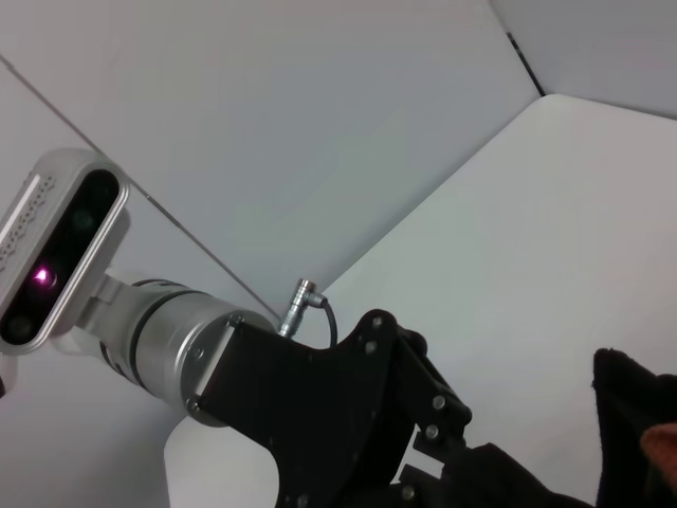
farther from viewpoint the surface at (482, 283) vs the surface at (310, 138) = surface at (310, 138)
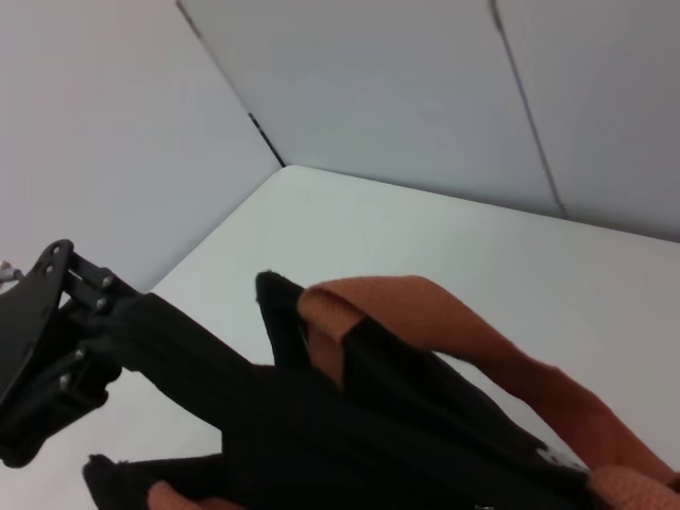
farther from viewpoint the surface at (207, 85) vs the surface at (600, 77) = surface at (207, 85)
